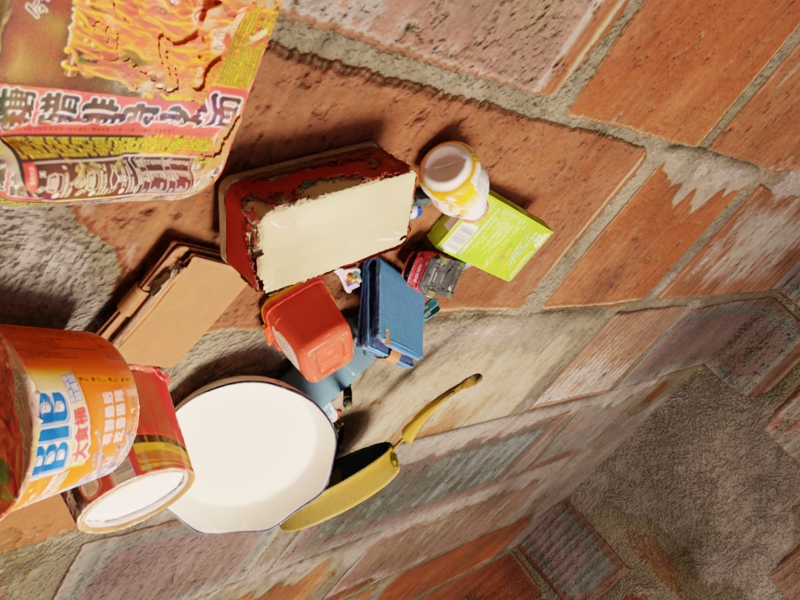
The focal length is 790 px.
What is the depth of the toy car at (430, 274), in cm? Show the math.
Opposite edges: (404, 263), (457, 284)
Physical size: about 6.6 cm
Size in pixels = sqrt((457 - 404)^2 + (284 - 263)^2) = 57 px
Distance = focal length * physical size / size in pixels = 790 * 6.6 / 57 = 91.5 cm
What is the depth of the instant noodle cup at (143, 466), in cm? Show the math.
Opposite edges: (167, 373), (84, 532)
Physical size: about 16.5 cm
Size in pixels = sqrt((167 - 84)^2 + (532 - 373)^2) = 179 px
Distance = focal length * physical size / size in pixels = 790 * 16.5 / 179 = 72.8 cm
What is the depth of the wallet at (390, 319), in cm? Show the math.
Opposite edges: (382, 258), (377, 357)
Physical size: about 11.4 cm
Size in pixels = sqrt((382 - 377)^2 + (357 - 258)^2) = 99 px
Distance = focal length * physical size / size in pixels = 790 * 11.4 / 99 = 91.0 cm
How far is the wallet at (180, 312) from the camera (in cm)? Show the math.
Opposite edges: (218, 254), (125, 359)
Physical size: about 12.5 cm
Size in pixels = sqrt((218 - 125)^2 + (359 - 254)^2) = 140 px
Distance = focal length * physical size / size in pixels = 790 * 12.5 / 140 = 70.5 cm
